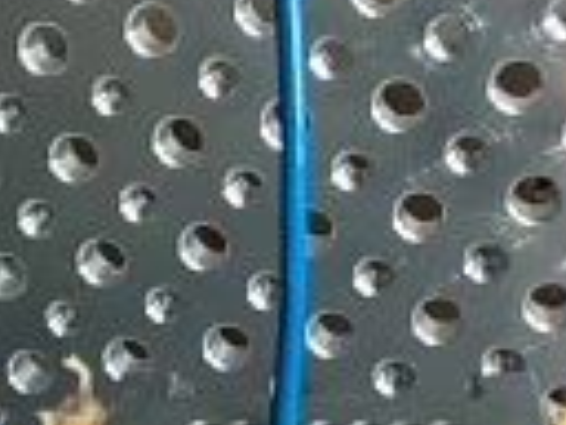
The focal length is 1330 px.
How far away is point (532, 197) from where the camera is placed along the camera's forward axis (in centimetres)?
23.5

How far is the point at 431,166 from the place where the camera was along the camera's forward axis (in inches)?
9.10

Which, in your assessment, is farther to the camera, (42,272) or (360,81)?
(42,272)

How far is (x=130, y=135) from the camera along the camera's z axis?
239 millimetres

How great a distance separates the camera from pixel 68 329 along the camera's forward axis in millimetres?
254

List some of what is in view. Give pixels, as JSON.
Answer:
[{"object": "blue cable", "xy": [289, 50]}]

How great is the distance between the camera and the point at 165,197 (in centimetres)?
24.1

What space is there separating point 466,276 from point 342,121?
35 mm

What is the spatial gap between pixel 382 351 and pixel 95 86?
7.1 cm

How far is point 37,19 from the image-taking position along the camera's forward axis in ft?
0.772

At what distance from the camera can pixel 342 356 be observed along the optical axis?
0.804 ft

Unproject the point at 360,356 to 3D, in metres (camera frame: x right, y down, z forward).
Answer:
(0.014, 0.027, 0.244)

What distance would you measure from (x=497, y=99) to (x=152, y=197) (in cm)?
6.4

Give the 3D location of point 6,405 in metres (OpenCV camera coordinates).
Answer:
(-0.054, 0.038, 0.261)

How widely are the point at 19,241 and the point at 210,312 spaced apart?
1.49 inches

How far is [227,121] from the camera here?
235 mm
